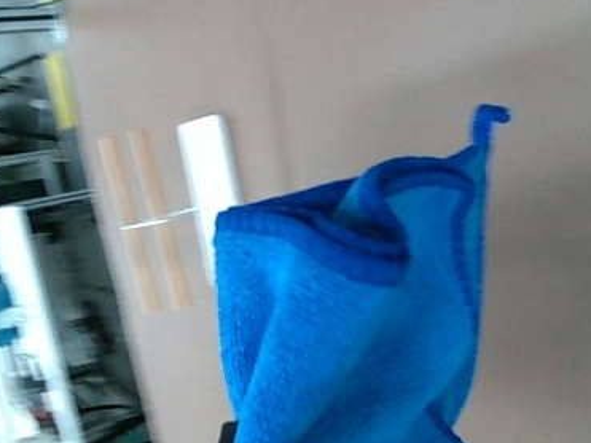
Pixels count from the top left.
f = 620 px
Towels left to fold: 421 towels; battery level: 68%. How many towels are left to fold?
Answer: 421 towels
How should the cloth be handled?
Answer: Grip firmly, lift slowly, avoid snagging.
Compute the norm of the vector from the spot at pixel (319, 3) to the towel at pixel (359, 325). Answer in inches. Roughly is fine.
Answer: 21in
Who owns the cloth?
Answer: Can't tell from the photo.
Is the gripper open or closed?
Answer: It's mostly hidden by the cloth, but it seems to be closed on it.
